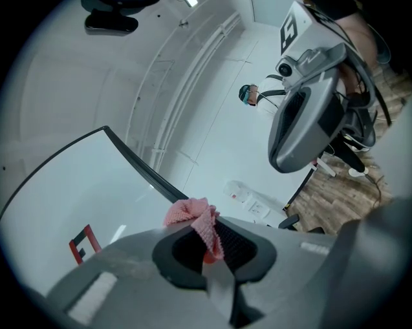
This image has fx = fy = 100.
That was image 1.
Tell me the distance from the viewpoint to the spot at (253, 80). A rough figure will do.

~1.6 m

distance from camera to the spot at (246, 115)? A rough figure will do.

~1.8 m

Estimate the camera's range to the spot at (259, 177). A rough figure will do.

~1.9 m

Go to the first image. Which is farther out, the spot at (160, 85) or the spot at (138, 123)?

the spot at (138, 123)

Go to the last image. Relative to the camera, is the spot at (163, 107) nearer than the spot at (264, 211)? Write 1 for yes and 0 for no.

0

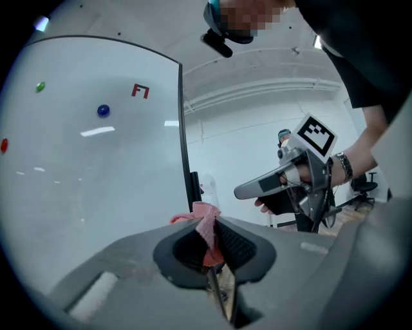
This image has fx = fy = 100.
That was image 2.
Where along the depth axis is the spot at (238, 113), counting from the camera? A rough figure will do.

~2.3 m

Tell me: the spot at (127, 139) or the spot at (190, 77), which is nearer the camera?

the spot at (127, 139)

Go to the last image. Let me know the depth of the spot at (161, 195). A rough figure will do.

~0.2 m

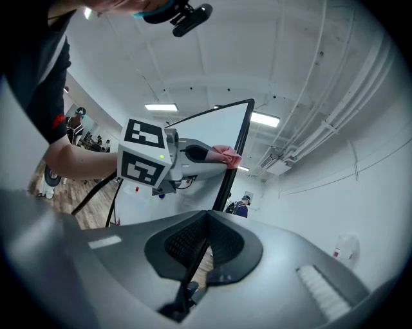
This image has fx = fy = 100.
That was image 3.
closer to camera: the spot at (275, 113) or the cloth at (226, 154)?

the cloth at (226, 154)

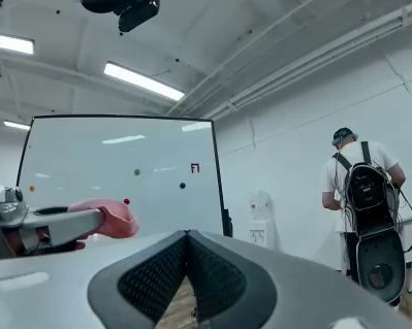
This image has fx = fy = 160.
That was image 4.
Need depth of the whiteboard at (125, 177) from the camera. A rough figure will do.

~0.8 m

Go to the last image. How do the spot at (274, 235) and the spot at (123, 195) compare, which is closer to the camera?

the spot at (123, 195)

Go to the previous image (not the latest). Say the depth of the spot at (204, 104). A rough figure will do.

~3.1 m

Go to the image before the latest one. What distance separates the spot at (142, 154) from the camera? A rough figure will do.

~0.1 m

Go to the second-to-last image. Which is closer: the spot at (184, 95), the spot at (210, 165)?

the spot at (210, 165)

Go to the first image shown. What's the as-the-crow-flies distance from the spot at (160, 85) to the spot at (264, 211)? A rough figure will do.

~3.4 m

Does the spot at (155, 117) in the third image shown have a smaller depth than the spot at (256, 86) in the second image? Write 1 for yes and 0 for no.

0

